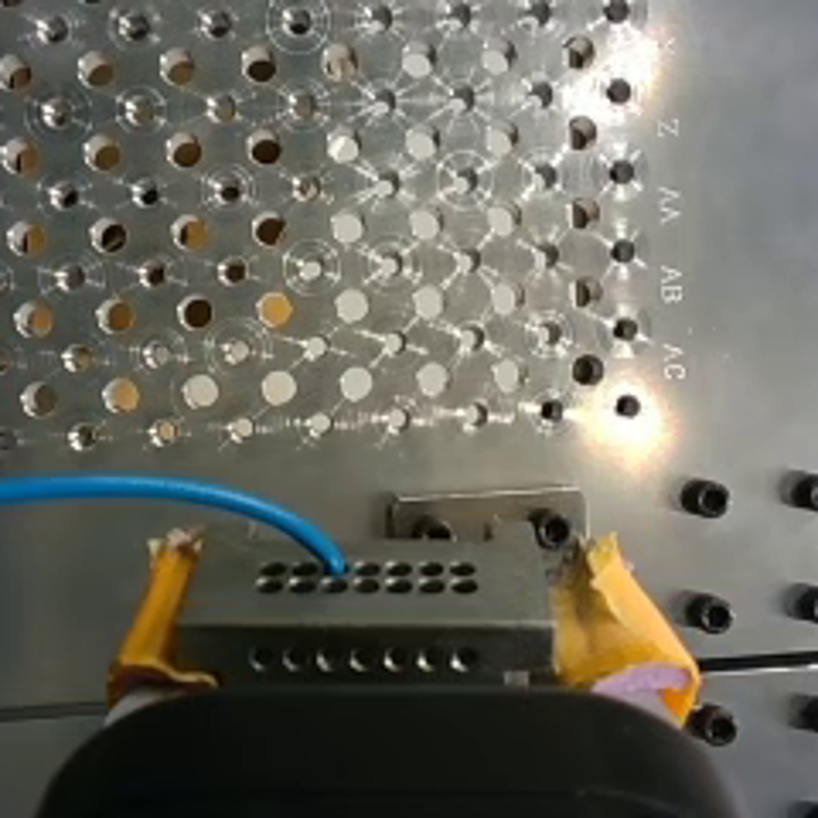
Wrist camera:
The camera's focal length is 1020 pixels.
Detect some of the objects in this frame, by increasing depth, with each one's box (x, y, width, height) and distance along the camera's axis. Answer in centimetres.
1. black bolt: [532, 511, 41, 38], 26.2 cm
2. black bolt: [685, 593, 51, 41], 26.9 cm
3. black bolt: [678, 481, 51, 37], 27.0 cm
4. black bolt: [688, 706, 52, 40], 27.3 cm

